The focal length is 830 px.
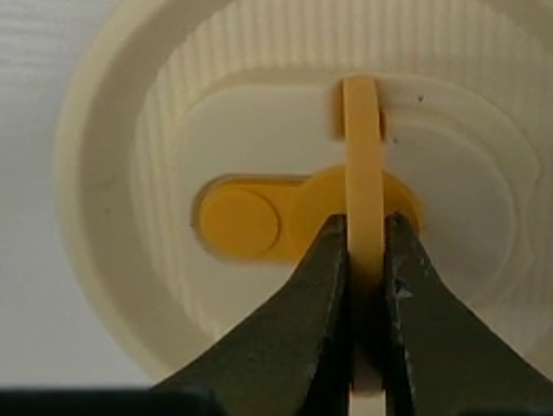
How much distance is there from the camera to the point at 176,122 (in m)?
0.156

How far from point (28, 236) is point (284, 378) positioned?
182 millimetres

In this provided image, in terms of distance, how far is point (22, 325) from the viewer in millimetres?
265

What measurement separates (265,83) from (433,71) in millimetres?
30

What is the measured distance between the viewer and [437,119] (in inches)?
5.69

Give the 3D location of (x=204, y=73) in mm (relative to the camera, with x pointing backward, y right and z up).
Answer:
(-152, -13, 25)

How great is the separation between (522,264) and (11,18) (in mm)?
144

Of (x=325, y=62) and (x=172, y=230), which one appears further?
(x=172, y=230)

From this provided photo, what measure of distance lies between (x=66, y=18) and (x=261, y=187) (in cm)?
9.1

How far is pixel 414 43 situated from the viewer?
140mm

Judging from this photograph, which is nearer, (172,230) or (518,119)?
(518,119)

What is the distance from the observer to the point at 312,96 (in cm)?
14.7

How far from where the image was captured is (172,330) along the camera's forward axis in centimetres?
17.8

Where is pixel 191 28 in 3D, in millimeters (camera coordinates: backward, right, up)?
(-148, -15, 32)

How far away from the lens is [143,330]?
0.176 m

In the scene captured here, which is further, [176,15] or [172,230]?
[172,230]

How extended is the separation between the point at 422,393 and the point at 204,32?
0.297ft

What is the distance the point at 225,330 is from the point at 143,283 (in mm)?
19

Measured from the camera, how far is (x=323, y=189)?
15.2 centimetres

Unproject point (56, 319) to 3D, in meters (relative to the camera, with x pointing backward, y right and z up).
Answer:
(-0.262, -0.064, -0.032)

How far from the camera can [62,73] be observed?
0.736ft
